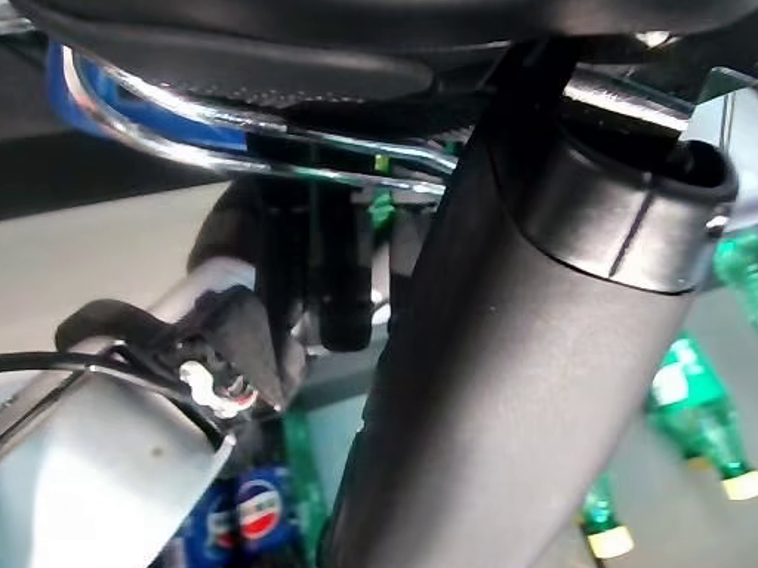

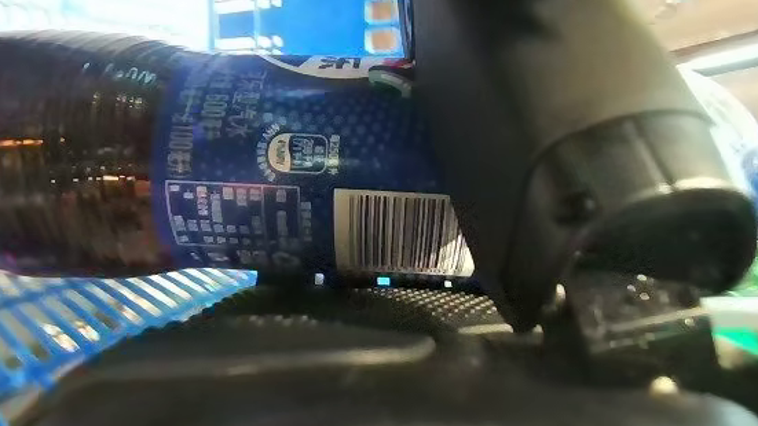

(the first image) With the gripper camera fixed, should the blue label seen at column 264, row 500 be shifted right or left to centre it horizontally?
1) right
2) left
1) right
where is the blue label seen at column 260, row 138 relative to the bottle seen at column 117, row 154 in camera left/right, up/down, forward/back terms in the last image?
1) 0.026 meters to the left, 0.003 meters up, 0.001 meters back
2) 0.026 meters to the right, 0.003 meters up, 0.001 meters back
2) 0.026 meters to the right, 0.003 meters up, 0.001 meters back
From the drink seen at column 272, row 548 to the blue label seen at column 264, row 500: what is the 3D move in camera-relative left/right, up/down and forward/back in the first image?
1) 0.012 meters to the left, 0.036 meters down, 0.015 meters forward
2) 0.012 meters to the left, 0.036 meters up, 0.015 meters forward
2) 0.012 meters to the left, 0.036 meters up, 0.015 meters forward
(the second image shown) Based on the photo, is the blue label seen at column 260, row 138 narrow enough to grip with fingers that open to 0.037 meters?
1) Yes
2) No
2) No
